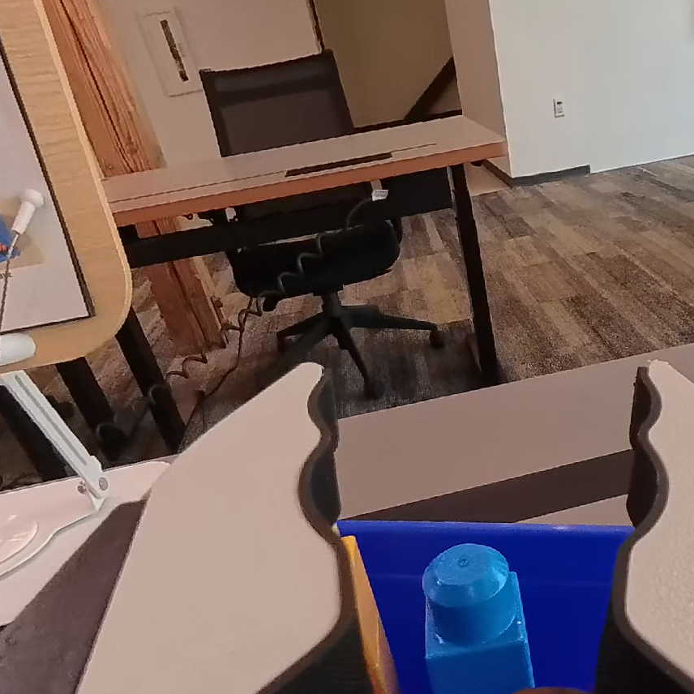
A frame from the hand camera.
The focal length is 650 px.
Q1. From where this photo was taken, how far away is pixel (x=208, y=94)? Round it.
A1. Close to 2.39 metres.

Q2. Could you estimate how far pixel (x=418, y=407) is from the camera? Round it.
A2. Estimated at 0.57 metres.

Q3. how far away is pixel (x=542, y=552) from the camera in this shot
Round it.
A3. 0.24 metres or so.

